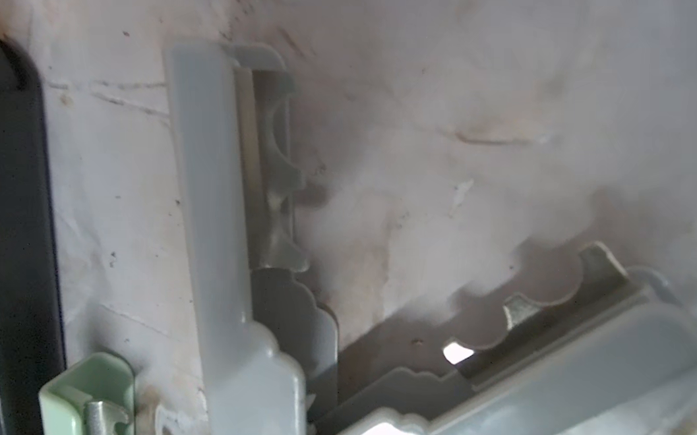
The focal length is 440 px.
What's the depth of the spot at pixel (149, 244) in this frame (centimetres)? A rough figure will do.
Answer: 15 cm
Of the spot at pixel (235, 241) and the spot at pixel (186, 413), which has the smaller depth?
Answer: the spot at pixel (235, 241)
what is distance of the spot at pixel (242, 96) to the camera
Answer in centimetres. A rough figure will do.
Answer: 9 cm
Guess how far the spot at pixel (89, 423) is from the lens. Answer in centimetres. A rough figure will do.
Answer: 16 cm
What distance separates the spot at pixel (346, 288) from the camera (centimetres)? A rough figure will do.
Answer: 12 cm
How much distance separates the camera from the spot at pixel (258, 168) (centimetres)? A rough figure will do.
Answer: 10 cm
